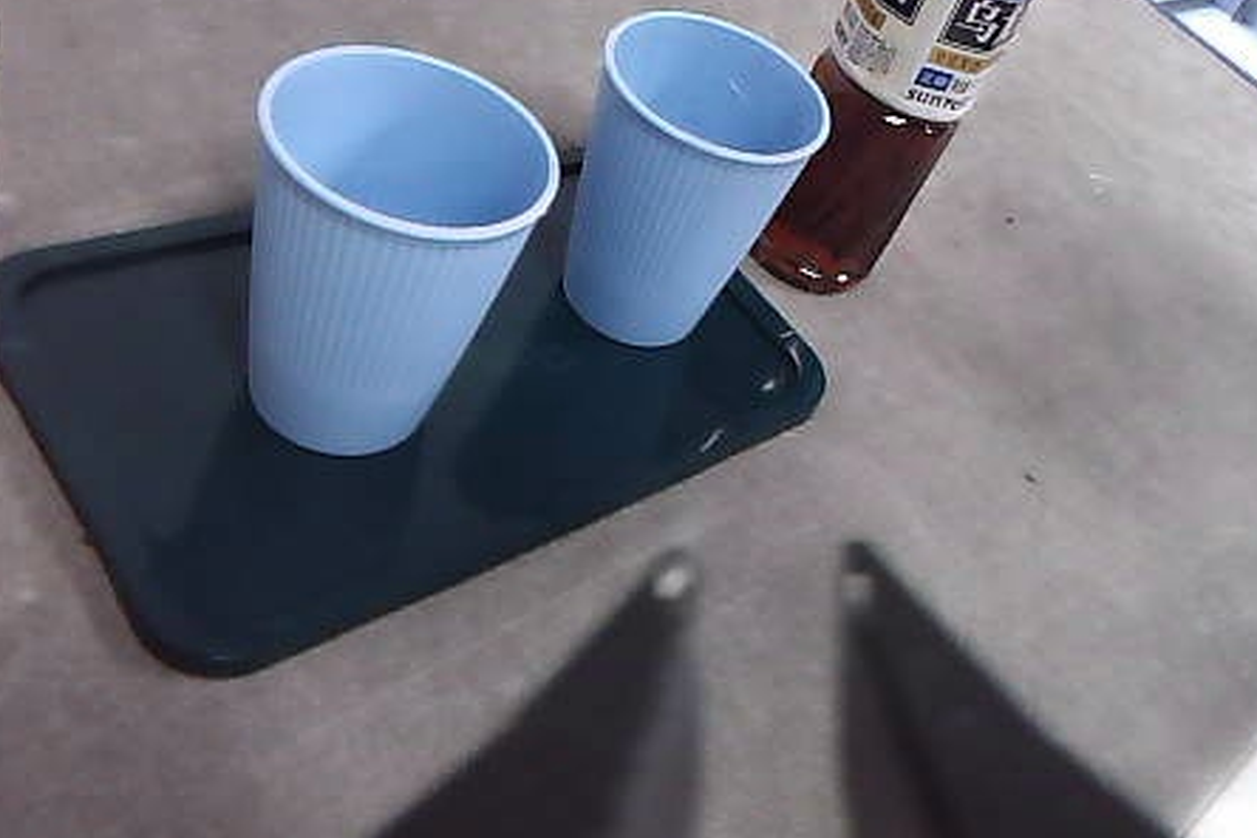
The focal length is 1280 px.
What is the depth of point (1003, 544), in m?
0.503
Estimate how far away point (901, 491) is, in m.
0.502
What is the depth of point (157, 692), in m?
0.338
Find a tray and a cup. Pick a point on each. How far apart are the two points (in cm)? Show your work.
Tray: at (250, 544), depth ≈ 37.5 cm
Cup: at (406, 176), depth ≈ 40.9 cm
Offset in the image plane ≈ 11.5 cm
Depth offset = 40.9 - 37.5 = 3.4 cm
Distance = √(offset in the image plane² + depth offset²) = √(11.5² + 3.4²) = 12.0 cm
